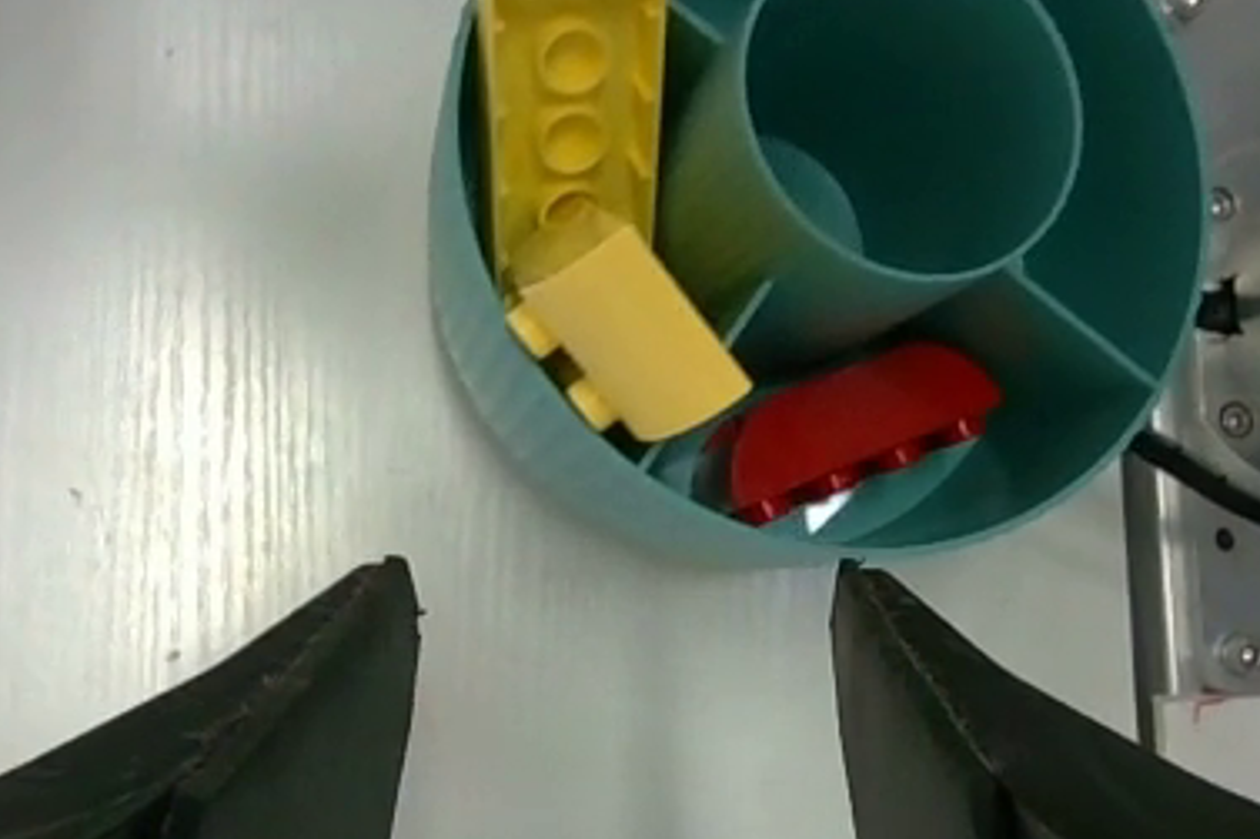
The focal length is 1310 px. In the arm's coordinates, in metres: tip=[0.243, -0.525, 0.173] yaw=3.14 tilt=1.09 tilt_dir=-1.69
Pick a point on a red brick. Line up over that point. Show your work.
Red brick: pixel (860, 422)
Where the gripper would land: (494, 654)
Gap right in the picture ≈ 0.069 m
Gap up in the picture ≈ 0.044 m
Picture right, in the arm's axes = (cos(yaw), sin(yaw)) = (cos(3.14), sin(3.14)) = (-1.000, 0.002)
Picture up, in the arm's axes = (-sin(yaw), cos(yaw)) = (-0.002, -1.000)
Move = gap right × picture right + gap up × picture up = 0.069 × (-1.000, 0.002) + 0.044 × (-0.002, -1.000) = (-0.069, -0.044) m
Goal = tip + move = (0.243, -0.525) + (-0.069, -0.044) = (0.174, -0.569) m
Distance to move = √((-0.069)² + (-0.044)²) = 0.082 m
Lined up already (within 0.02 m)? 0.082 ≥ 0.02, so no
